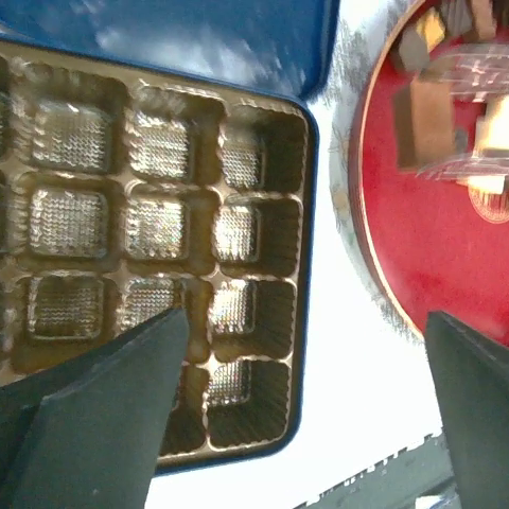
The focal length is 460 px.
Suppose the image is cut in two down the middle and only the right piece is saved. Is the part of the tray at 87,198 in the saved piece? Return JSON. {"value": "no"}
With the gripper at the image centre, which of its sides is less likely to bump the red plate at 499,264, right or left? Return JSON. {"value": "left"}
